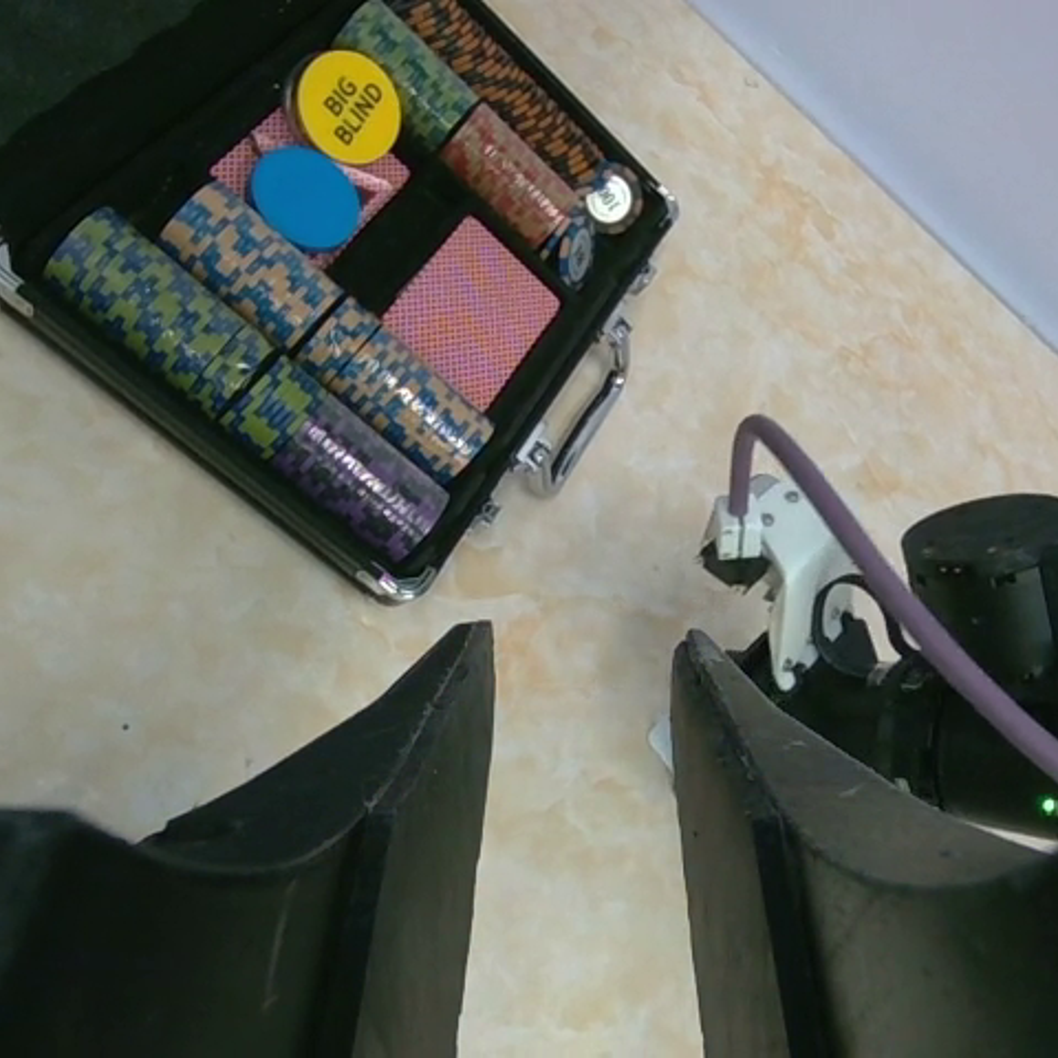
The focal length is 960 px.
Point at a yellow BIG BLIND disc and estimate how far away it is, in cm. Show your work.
Pixel: (349, 115)
Opposite edges: (294, 108), (400, 108)
Size in pixels = 400 - 294 = 106 px
Real size ≈ 5.0 cm
Depth = focal length * real size / size in pixels = 960 * 5.0 / 106 = 45.3 cm
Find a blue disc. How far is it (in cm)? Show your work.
Pixel: (303, 192)
Opposite edges: (265, 155), (349, 240)
Size in pixels = sqrt((349 - 265)^2 + (240 - 155)^2) = 120 px
Real size ≈ 5.1 cm
Depth = focal length * real size / size in pixels = 960 * 5.1 / 120 = 40.8 cm
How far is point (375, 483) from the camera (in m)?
0.390
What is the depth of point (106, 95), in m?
0.374
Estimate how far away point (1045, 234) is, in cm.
76.6
